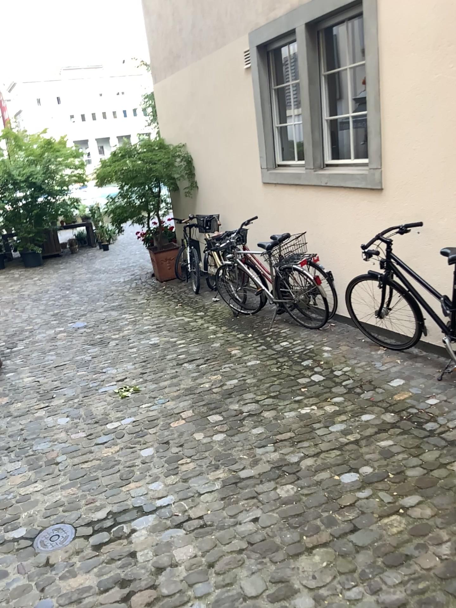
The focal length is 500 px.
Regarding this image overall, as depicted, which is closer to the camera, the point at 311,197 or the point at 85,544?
the point at 85,544

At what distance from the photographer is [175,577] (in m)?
2.05

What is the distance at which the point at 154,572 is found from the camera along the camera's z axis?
2.09 metres

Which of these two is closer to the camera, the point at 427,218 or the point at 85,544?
the point at 85,544

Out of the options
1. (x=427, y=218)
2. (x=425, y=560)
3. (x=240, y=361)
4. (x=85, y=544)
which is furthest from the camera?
(x=240, y=361)

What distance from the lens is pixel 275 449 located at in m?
2.91

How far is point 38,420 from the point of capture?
3.75 m

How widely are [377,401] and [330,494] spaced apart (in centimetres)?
107

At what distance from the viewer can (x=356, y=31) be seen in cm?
404

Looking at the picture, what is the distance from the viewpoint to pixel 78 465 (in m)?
3.02

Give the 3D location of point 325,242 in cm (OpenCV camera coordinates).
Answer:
(95, -53, 489)

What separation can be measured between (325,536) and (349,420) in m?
1.07

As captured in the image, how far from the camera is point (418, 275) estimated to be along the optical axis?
3.82 m

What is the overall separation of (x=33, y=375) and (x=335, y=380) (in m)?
2.77

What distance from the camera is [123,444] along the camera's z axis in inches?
126

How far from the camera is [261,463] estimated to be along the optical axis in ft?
9.12

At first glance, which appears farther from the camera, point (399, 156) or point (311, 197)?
point (311, 197)

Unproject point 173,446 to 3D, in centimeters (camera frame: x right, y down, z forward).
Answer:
(-33, 92, 310)

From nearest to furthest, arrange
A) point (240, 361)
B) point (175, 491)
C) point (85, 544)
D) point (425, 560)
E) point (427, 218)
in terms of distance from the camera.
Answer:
point (425, 560) < point (85, 544) < point (175, 491) < point (427, 218) < point (240, 361)

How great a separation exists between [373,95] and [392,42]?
0.38 metres

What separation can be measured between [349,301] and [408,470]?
240 cm

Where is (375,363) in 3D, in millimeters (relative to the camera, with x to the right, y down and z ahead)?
(1160, 516, 3949)

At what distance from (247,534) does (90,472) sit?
1.12 metres
